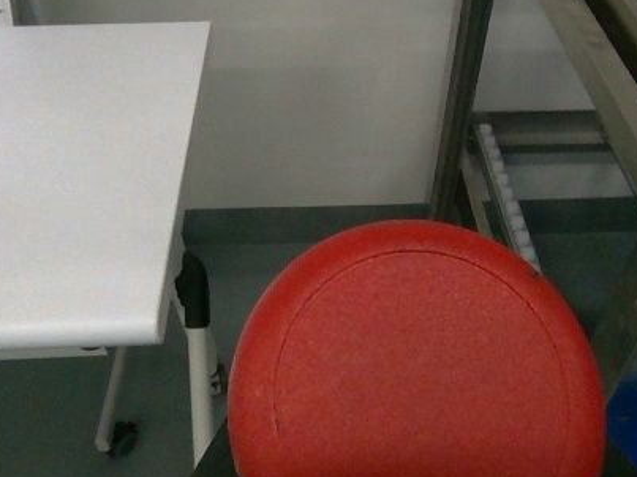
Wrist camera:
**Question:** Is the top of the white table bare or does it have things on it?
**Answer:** The part of the white tabletop in view is bare.

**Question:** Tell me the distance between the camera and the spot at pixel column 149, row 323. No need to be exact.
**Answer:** 456 mm.

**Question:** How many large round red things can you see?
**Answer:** Just one.

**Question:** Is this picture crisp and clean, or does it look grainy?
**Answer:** It looks somewhat grainy and soft.

